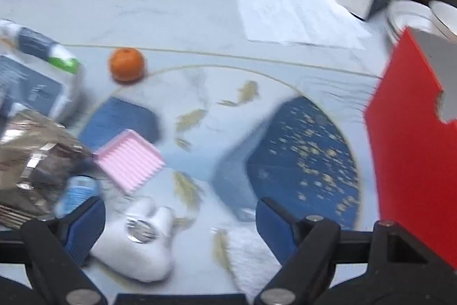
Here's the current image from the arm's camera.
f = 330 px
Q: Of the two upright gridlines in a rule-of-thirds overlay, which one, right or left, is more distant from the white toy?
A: right
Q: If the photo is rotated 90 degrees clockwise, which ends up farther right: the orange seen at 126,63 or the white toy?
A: the orange
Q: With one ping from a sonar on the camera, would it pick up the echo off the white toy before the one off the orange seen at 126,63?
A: yes
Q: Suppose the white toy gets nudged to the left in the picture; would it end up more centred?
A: no
